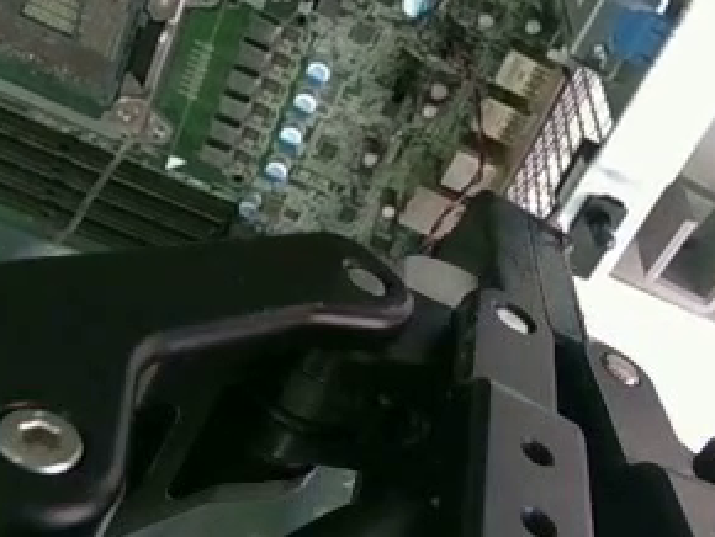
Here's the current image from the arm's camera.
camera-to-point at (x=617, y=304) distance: 40.5 cm
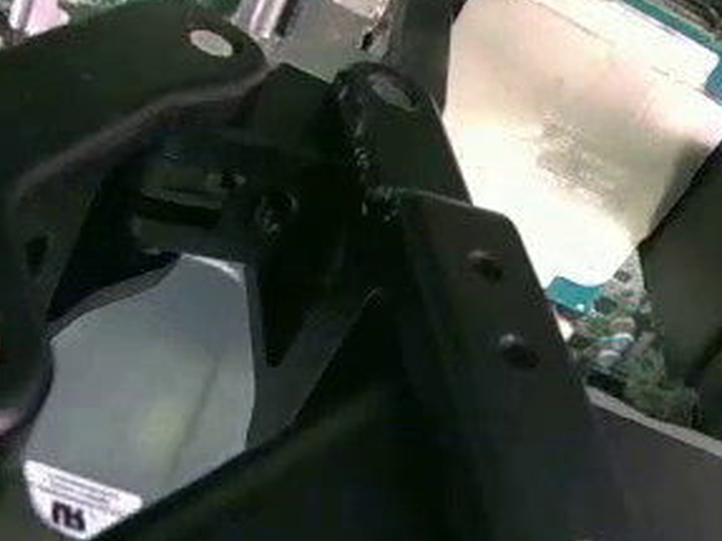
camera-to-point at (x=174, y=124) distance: 9.7 cm
